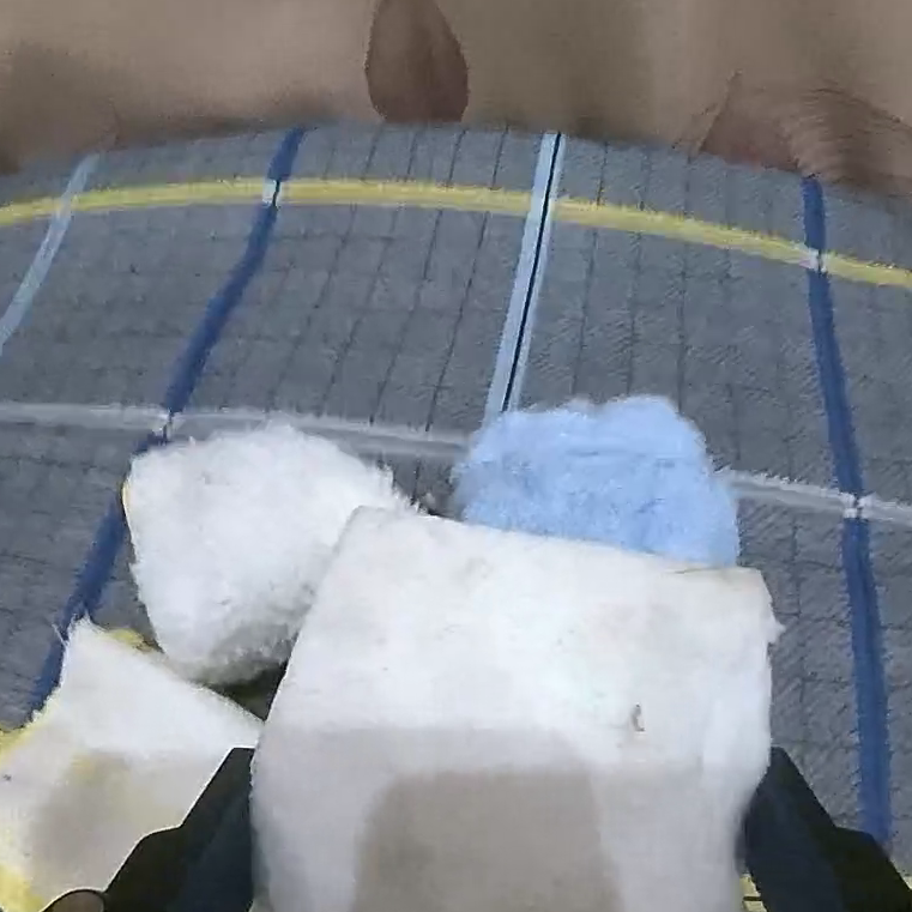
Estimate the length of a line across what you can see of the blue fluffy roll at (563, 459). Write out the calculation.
True size ≈ 6.1 cm
Opposite edges: (469, 442), (730, 490)
Size in the image = sqrt((730 - 469)^2 + (490 - 442)^2) = 265 px
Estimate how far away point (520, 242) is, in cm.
24.0
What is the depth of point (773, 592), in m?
0.181
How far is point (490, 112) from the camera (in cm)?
25.3
